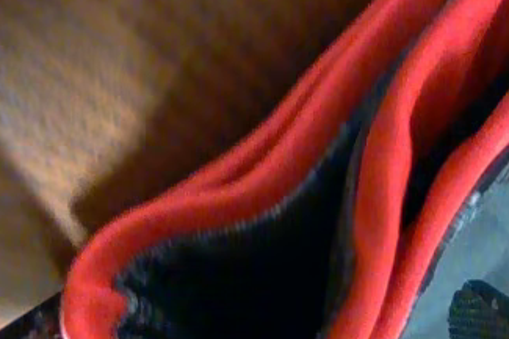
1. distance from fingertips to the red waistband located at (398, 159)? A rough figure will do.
The gap is 4 centimetres.
